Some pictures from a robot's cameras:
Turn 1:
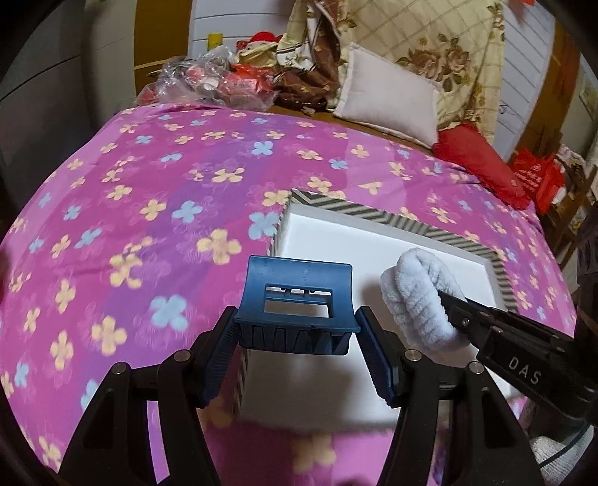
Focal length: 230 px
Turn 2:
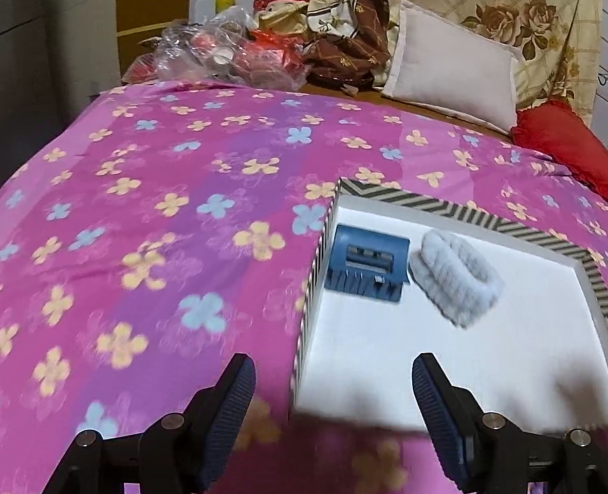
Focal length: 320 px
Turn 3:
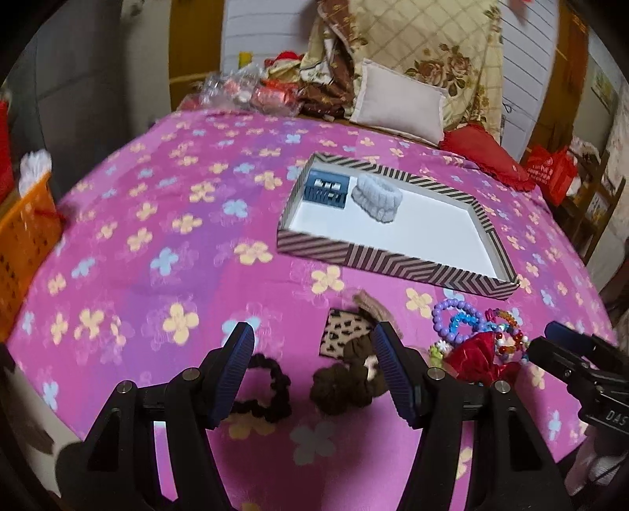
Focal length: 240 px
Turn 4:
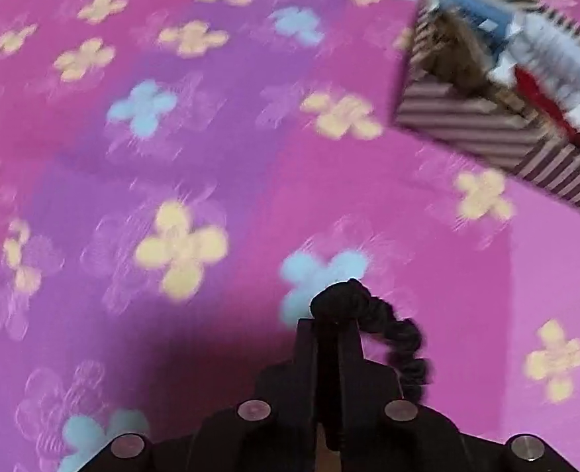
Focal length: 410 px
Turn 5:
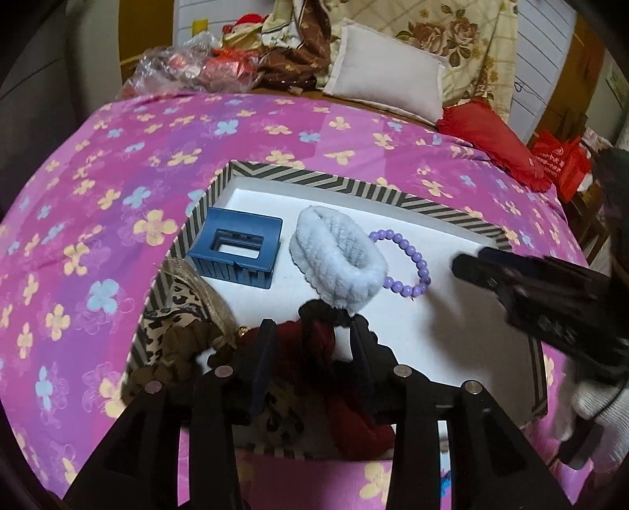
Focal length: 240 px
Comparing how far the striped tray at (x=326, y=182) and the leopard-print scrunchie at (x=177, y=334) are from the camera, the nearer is the leopard-print scrunchie.
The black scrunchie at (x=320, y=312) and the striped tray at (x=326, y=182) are 13.5 cm apart.
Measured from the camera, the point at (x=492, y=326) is 19.4 cm away.
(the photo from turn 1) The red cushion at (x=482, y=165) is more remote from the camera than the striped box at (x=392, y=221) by 27.4 cm.
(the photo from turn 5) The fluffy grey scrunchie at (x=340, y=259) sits 15.1 cm from the camera.
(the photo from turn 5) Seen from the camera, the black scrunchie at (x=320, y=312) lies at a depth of 15.3 cm.
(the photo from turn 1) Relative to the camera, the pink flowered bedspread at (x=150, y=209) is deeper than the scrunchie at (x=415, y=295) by 11.1 cm.
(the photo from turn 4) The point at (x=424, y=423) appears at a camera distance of 7.0 cm.
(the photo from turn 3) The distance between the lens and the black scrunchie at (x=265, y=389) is 17.4 cm.
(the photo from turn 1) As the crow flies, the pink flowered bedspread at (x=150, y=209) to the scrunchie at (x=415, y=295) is 30.6 cm.
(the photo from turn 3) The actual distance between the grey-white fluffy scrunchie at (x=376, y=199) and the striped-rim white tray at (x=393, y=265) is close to 10.8 cm.
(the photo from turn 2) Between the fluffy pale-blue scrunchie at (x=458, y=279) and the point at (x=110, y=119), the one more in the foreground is the fluffy pale-blue scrunchie at (x=458, y=279).
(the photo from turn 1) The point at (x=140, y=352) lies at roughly 14.9 cm from the camera.
